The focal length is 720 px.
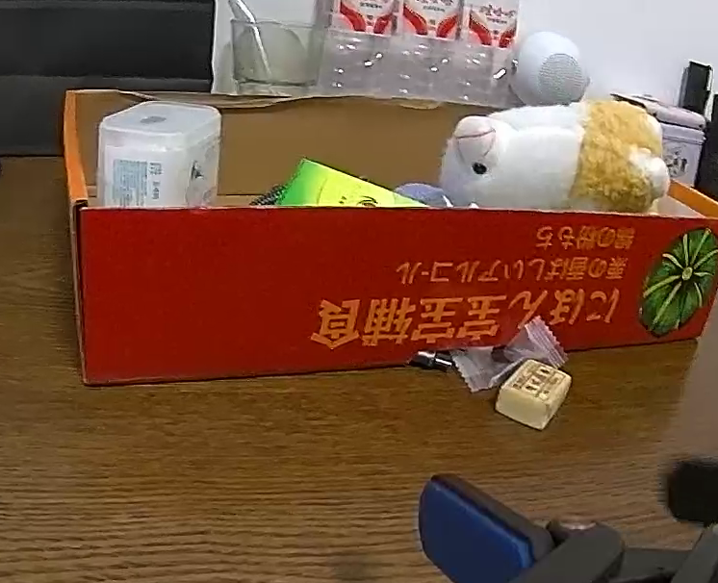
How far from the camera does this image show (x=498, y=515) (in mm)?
117

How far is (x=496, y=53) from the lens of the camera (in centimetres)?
65.9

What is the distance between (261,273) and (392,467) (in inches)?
3.22

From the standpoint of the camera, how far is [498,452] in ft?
0.840

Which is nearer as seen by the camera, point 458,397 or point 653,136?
point 458,397

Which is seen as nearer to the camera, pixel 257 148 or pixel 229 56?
pixel 257 148

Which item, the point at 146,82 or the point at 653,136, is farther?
the point at 146,82

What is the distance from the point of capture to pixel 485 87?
68.2 cm

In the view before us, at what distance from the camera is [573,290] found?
0.315 metres

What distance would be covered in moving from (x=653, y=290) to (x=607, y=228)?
5.6 centimetres

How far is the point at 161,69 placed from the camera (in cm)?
53.1

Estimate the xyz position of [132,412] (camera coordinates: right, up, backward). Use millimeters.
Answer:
(-79, -43, -243)

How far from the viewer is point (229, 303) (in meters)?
0.254

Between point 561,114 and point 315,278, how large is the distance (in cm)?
17.0

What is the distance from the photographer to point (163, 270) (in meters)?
0.240

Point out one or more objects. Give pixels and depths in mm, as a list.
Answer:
- plush hamster [562,156]: 342 mm
- white tub [160,153]: 280 mm
- green packet [341,187]: 307 mm
- red cardboard box [398,286]: 277 mm

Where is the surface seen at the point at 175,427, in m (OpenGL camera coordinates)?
(-0.062, -0.047, -0.239)

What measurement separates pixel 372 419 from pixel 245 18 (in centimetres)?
47.6
